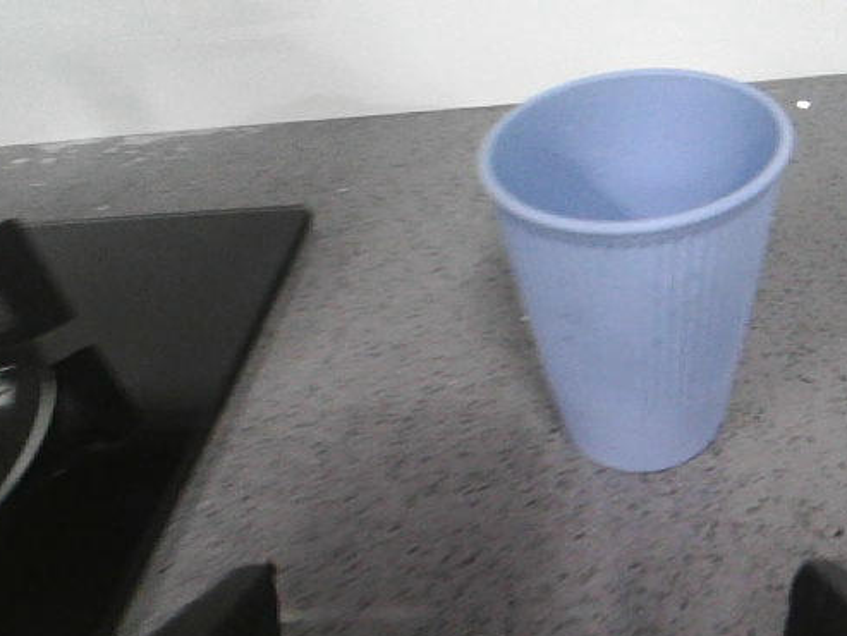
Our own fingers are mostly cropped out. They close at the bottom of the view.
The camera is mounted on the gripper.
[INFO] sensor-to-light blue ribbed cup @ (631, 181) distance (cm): 26.2
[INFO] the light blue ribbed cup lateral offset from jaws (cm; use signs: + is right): +2.9
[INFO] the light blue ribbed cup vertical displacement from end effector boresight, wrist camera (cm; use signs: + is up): +4.1
